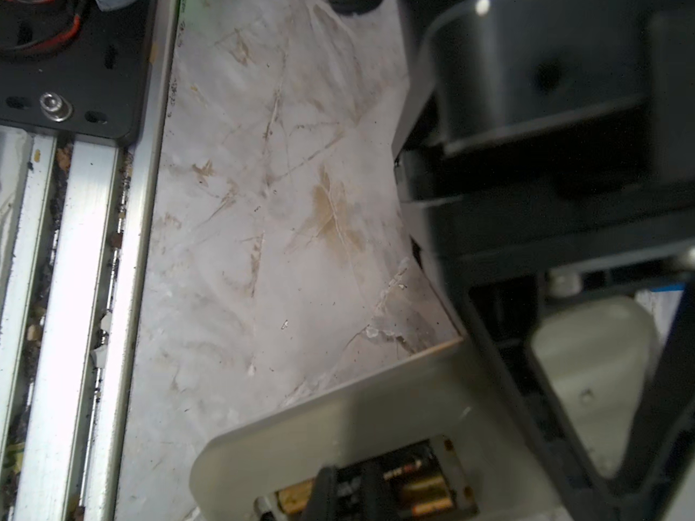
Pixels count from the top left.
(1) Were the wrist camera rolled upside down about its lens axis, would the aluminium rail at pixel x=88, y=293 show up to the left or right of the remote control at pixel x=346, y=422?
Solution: right
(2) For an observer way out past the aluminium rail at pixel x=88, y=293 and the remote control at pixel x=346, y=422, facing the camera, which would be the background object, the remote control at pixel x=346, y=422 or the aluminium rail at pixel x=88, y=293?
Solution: the remote control
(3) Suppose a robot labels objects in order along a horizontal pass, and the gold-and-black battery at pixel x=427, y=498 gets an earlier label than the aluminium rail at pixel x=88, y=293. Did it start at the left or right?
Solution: right
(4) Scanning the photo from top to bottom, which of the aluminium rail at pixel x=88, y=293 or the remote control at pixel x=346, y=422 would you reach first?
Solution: the aluminium rail
